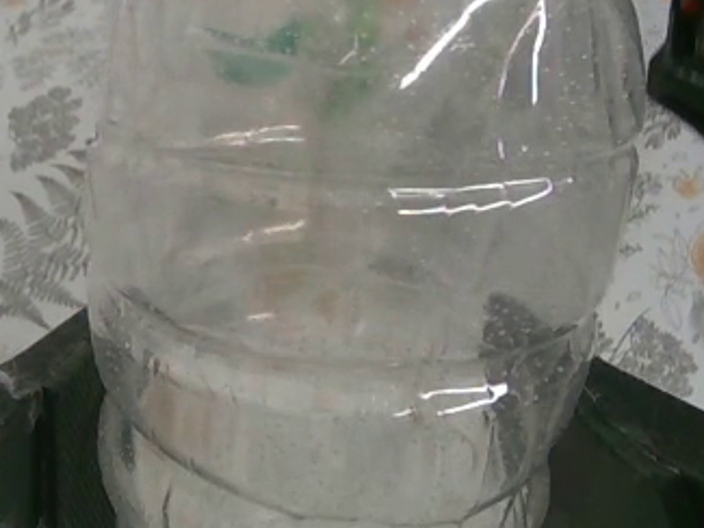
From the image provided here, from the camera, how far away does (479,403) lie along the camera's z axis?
89mm

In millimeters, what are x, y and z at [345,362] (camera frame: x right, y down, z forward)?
(-1, 10, 88)

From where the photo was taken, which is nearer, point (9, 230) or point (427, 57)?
point (427, 57)

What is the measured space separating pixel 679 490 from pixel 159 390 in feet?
0.17

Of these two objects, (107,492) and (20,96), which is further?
(20,96)

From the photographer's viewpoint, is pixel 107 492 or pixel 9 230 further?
pixel 9 230

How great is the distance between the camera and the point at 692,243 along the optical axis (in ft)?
1.59

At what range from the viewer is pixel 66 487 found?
3.79 inches

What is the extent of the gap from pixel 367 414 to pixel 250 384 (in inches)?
0.49

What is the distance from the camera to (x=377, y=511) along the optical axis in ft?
0.29

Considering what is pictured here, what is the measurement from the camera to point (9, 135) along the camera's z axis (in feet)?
1.84

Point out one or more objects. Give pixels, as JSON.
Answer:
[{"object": "clear bottle", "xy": [349, 332]}]

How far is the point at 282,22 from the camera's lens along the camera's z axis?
0.08m

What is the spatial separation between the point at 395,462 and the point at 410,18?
0.146 feet

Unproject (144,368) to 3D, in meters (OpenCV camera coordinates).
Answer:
(-0.023, 0.012, 0.095)

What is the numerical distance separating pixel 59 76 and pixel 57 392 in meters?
0.54

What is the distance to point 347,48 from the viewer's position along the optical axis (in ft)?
0.26

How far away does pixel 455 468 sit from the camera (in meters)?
0.09
